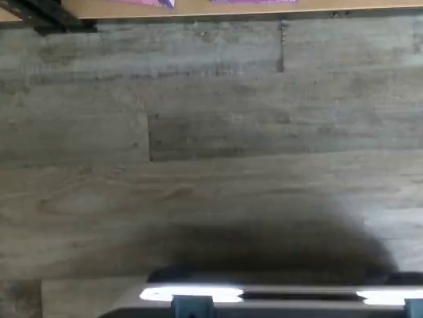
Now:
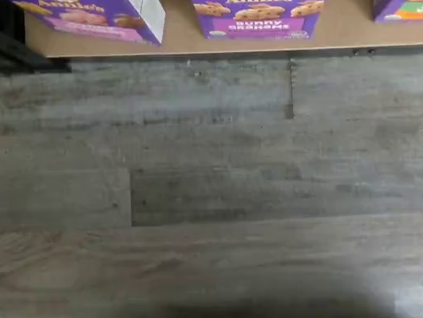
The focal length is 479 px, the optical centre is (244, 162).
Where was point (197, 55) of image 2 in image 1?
[203, 17]
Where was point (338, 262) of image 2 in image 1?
[319, 190]
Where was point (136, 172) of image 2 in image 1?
[152, 117]
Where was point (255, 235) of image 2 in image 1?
[251, 168]
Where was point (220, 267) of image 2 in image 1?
[223, 194]
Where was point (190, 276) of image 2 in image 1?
[198, 201]
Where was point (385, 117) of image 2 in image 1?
[360, 70]
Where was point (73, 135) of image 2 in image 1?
[100, 85]
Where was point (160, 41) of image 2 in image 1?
[172, 4]
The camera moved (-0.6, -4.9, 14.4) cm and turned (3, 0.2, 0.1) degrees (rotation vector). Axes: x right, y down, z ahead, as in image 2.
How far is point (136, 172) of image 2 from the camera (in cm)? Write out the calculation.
Match in image 1: (152, 117)
Lens distortion: small
Corrected for the turn = (152, 117) rotated by (-3, -0.2, -0.1) degrees = (151, 142)
Disparity in y = 142 - 172 = -30 px
Pixels from centre = 142 - 162 = -20 px
Depth = (focal length * move down - pixels from centre * move ahead) / disparity = (479 * (-4.9) - (-20) * 14.4) / (-30) = (-2347.1 - (-288)) / (-30) = -2059.1 / (-30) = 68.6 cm
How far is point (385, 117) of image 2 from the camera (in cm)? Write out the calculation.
Match in image 1: (360, 70)
Lens distortion: small
Corrected for the turn = (360, 70) rotated by (-3, -0.2, -0.1) degrees = (357, 96)
Disparity in x = 357 - 385 = -28 px
Pixels from centre = 357 - 244 = 113 px
Depth = (focal length * move right - pixels from centre * move ahead) / disparity = (479 * (-0.6) - 113 * 14.4) / (-28) = (-287.4 - 1627.2) / (-28) = -1914.6 / (-28) = 68.4 cm
